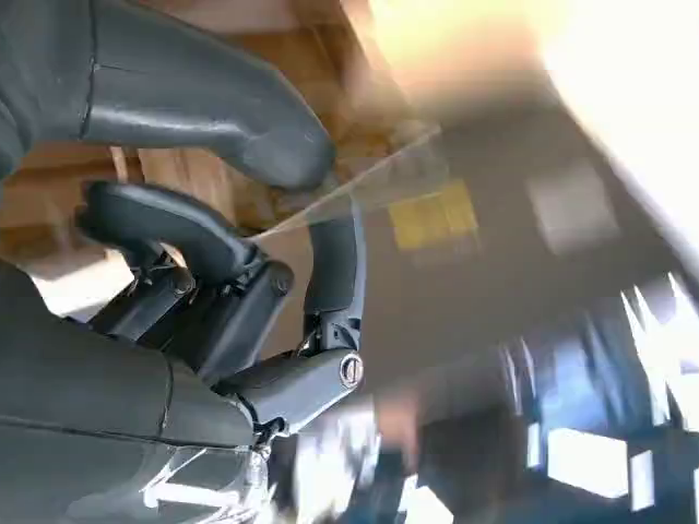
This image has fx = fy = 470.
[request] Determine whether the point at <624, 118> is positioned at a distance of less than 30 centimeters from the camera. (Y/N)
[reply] N.
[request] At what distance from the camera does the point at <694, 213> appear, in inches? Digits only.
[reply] 23.1
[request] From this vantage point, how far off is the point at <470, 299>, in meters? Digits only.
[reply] 0.387
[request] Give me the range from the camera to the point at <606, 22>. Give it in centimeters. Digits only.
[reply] 46.4
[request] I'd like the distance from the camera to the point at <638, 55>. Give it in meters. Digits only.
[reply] 0.556
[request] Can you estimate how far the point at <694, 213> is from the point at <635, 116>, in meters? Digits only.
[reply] 0.140
